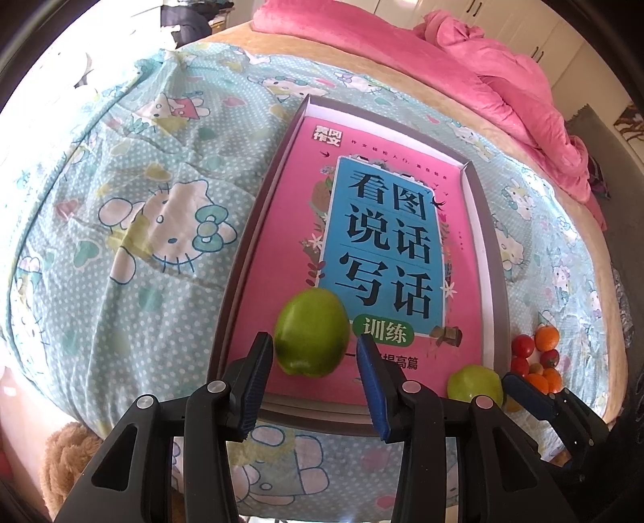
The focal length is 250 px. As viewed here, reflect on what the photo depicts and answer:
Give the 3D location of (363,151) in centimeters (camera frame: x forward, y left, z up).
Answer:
(24.5, -5.1, 13.7)

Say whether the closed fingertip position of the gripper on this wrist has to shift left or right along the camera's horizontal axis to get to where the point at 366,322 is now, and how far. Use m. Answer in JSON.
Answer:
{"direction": "right", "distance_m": 0.035}

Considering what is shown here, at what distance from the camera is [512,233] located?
282mm

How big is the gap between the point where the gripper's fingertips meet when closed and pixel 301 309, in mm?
18

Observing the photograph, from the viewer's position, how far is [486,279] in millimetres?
208

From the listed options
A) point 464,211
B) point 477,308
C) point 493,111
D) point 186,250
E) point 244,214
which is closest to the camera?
point 186,250

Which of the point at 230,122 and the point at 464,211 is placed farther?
the point at 464,211

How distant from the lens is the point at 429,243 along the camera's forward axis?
0.215 meters

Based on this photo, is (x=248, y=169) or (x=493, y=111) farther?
(x=493, y=111)

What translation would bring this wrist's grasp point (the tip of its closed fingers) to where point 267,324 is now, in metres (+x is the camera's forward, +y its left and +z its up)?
(0.026, 0.032, 0.003)

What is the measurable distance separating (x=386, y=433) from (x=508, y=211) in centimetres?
40.4

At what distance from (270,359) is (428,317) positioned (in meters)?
0.137

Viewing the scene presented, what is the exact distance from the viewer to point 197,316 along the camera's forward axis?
5.75 inches

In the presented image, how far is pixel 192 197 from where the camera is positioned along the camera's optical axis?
0.596ft

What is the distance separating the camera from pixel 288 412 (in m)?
0.130

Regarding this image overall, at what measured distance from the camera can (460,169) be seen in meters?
0.266

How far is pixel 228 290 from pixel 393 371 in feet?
0.315

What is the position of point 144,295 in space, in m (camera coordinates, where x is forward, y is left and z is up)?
(0.141, 0.119, -0.013)

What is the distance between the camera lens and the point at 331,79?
0.316 metres

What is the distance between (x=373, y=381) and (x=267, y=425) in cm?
9.6

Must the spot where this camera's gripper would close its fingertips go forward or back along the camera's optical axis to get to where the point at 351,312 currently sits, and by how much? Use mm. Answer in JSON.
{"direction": "forward", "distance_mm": 43}

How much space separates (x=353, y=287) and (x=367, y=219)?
6.6 cm

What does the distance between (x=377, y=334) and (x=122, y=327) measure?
183mm

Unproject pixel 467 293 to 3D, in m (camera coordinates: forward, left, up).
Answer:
(0.206, -0.144, -0.017)

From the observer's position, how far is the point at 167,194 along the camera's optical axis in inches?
6.96

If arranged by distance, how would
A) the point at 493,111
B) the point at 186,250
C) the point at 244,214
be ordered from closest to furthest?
1. the point at 186,250
2. the point at 244,214
3. the point at 493,111

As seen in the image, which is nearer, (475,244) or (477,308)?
(477,308)
